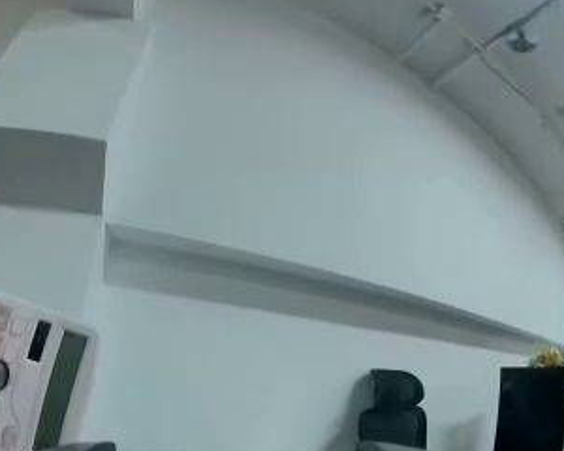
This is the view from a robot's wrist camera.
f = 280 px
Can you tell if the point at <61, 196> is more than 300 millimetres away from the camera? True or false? true
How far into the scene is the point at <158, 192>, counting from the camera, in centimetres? roughly 79.7 centimetres
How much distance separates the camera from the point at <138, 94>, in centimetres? roughly 86.1 centimetres
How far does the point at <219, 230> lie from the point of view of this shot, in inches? roughly 33.2 inches
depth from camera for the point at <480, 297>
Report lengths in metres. roughly 1.468 metres
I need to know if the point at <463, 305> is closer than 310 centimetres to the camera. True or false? true
